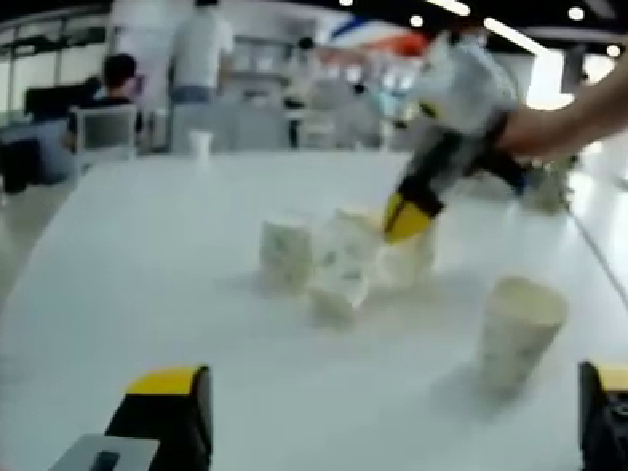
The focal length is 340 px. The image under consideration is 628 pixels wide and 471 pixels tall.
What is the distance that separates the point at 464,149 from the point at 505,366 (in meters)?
0.202

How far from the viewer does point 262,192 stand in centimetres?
74.2

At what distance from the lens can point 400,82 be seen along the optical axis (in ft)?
15.510

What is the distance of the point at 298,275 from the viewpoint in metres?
0.375

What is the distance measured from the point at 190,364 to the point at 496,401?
26.7cm

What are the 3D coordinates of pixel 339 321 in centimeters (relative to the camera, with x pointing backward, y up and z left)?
(-34.8, -9.0, -2.5)

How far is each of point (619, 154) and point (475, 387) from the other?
16.416 ft

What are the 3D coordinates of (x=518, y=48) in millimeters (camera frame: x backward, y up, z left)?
(-4239, 3134, -3226)

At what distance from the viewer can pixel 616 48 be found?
2.917m

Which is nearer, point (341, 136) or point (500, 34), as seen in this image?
point (341, 136)

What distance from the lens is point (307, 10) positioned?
14.727 feet

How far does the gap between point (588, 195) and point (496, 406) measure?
4.339 ft

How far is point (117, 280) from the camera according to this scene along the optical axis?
0.381m

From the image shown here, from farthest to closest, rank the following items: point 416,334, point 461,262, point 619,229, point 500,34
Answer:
point 500,34 → point 619,229 → point 461,262 → point 416,334

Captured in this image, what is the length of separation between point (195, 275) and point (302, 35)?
5269 mm

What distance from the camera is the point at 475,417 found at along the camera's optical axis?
0.224 meters

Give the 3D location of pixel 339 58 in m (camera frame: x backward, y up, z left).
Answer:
(-4.619, 2.651, -0.285)

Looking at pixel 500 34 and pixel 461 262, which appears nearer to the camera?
pixel 461 262

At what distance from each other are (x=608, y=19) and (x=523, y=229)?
4.664 meters

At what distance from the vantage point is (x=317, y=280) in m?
0.358

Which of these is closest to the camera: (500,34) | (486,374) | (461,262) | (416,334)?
(486,374)

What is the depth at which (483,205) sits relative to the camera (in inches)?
30.76

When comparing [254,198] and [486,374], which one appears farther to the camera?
[254,198]
